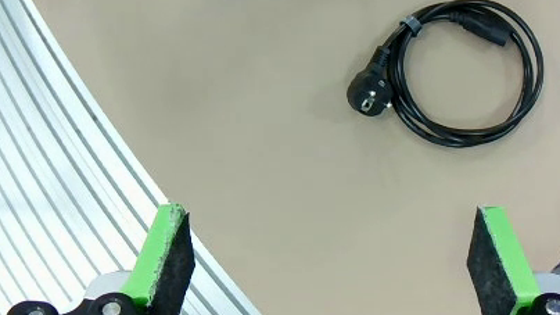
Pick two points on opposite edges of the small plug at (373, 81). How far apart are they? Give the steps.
True span: about 3.3 cm
Opposite edges: (351, 81), (388, 81)
Apparent span = 388 - 351 = 37 px
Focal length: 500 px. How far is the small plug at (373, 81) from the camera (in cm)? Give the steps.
Depth = focal length * true span / apparent span = 500 * 3.3 / 37 = 44.6 cm
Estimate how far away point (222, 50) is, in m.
0.48
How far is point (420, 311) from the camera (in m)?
0.42
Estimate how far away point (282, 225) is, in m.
0.44
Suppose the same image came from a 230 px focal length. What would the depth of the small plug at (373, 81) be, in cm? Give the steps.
Depth = focal length * true span / apparent span = 230 * 3.3 / 37 = 20.5 cm
